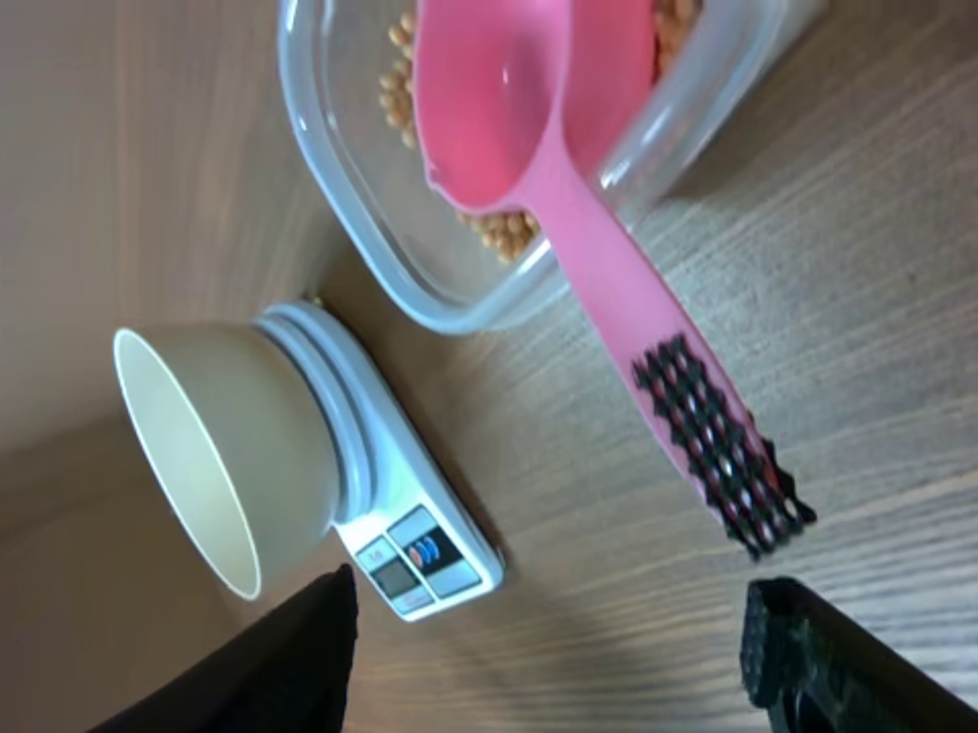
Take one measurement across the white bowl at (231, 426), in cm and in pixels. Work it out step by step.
Actual span ≈ 13.6 cm
Edges: (180, 328), (297, 561)
Span in pixels = √((297 − 180)² + (561 − 328)²) = 261 px
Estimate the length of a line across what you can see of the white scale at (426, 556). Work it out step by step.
Actual span ≈ 20.5 cm
Edges: (266, 312), (457, 604)
Span in pixels = √((457 − 266)² + (604 − 312)²) = 349 px
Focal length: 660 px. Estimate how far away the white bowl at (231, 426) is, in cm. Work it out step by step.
Depth = focal length × actual span ÷ span in pixels = 660 × 13.6 ÷ 261 = 34.4 cm
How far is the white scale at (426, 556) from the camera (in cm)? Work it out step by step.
Depth = focal length × actual span ÷ span in pixels = 660 × 20.5 ÷ 349 = 38.8 cm
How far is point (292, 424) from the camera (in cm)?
34.2
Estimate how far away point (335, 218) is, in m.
0.362
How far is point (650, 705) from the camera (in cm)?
32.0
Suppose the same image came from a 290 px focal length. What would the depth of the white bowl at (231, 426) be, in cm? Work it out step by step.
Depth = focal length × actual span ÷ span in pixels = 290 × 13.6 ÷ 261 = 15.1 cm
